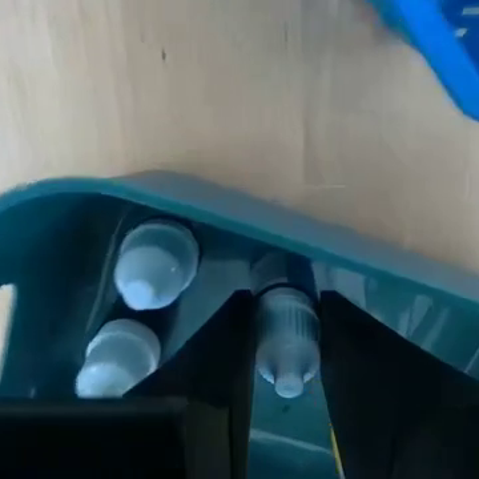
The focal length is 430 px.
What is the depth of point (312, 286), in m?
0.11
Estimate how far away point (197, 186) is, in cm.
11.4
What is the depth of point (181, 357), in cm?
7.0
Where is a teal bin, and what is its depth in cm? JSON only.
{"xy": [35, 241], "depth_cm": 9.2}
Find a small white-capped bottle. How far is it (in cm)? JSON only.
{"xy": [160, 250], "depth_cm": 9.0}
